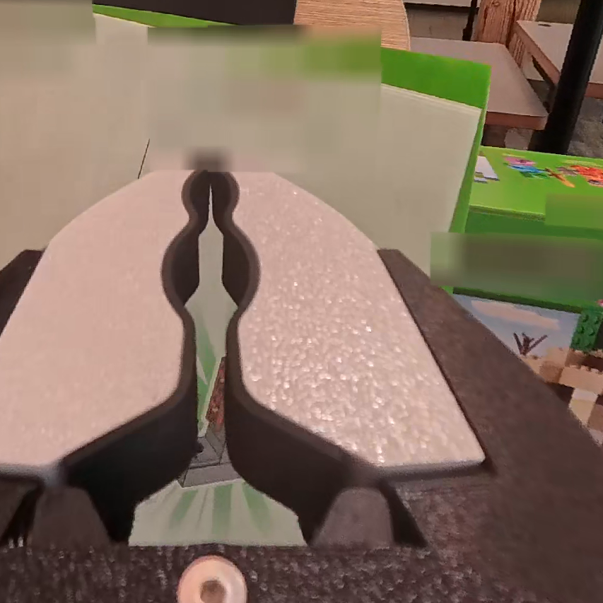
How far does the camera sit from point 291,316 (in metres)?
0.085

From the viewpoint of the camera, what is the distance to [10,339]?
76mm

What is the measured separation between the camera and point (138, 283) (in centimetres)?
8.7

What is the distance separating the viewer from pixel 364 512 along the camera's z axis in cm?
6.6

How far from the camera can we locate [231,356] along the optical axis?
7.9cm

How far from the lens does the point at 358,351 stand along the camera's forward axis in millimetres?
82

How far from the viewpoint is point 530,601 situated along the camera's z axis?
0.059 m

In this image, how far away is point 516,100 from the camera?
138.6 cm
